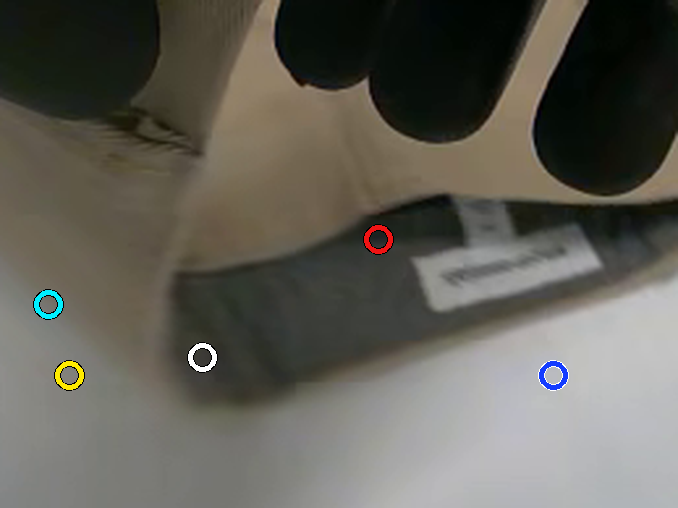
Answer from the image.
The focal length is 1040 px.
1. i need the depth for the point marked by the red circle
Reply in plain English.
The point marked by the red circle lies at roughly 30.0 cm from the camera.
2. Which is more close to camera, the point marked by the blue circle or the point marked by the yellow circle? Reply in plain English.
The nearer to the camera, of the point marked by the blue circle and the point marked by the yellow circle, is the point marked by the yellow circle.
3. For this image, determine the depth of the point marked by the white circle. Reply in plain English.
In camera coordinates, the point marked by the white circle has a depth of 26.6 cm.
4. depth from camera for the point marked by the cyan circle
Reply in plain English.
Relative to the camera, the point marked by the cyan circle sits at a depth of 25.3 cm.
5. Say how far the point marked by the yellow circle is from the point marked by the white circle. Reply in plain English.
The point marked by the white circle lies at a distance from the point marked by the yellow circle of about 3.4 cm.
